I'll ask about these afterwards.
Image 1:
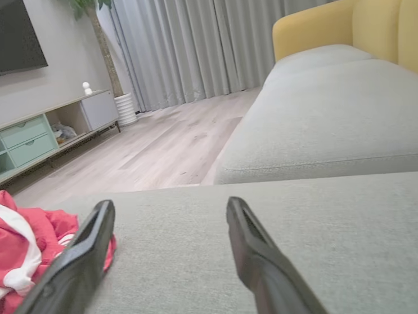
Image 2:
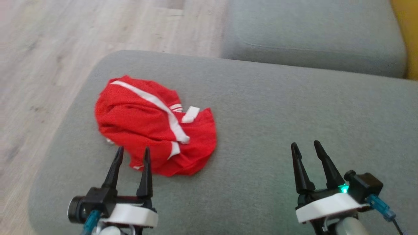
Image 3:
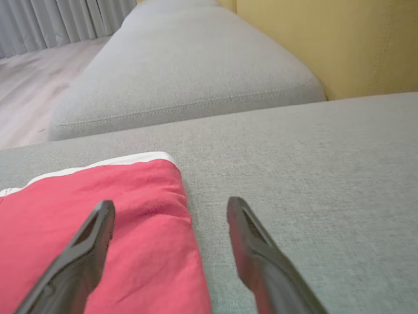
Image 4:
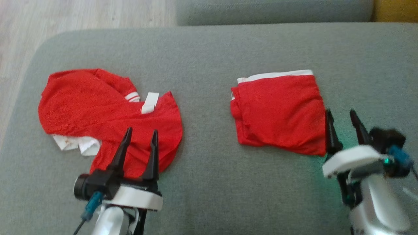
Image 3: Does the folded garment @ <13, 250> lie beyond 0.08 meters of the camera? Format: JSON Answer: {"answer": true}
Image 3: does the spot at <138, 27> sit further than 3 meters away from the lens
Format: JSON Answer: {"answer": false}
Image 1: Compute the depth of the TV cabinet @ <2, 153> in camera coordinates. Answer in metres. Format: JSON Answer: {"answer_m": 1.85}
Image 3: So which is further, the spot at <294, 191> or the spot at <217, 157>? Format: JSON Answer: {"answer": "spot at <217, 157>"}
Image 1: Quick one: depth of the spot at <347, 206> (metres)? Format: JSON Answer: {"answer_m": 0.33}
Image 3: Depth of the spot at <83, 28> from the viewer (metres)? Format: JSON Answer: {"answer_m": 3.23}
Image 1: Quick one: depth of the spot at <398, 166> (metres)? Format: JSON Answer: {"answer_m": 0.53}
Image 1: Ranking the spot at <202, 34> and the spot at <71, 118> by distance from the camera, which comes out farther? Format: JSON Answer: {"answer": "spot at <202, 34>"}
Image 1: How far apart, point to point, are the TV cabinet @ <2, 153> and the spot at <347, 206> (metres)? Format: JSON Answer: {"answer_m": 2.26}
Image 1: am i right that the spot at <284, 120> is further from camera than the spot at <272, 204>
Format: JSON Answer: {"answer": true}
